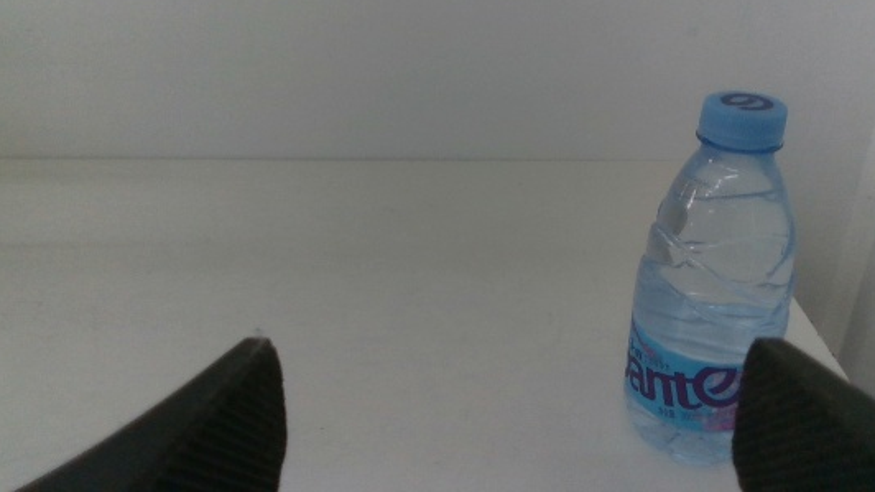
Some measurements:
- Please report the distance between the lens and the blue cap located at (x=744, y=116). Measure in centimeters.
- 27.3 cm
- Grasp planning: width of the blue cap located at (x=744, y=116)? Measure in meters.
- 0.029 m
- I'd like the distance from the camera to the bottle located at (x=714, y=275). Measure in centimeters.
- 29.5 cm
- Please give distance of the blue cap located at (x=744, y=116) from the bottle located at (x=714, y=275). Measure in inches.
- 2.5 in
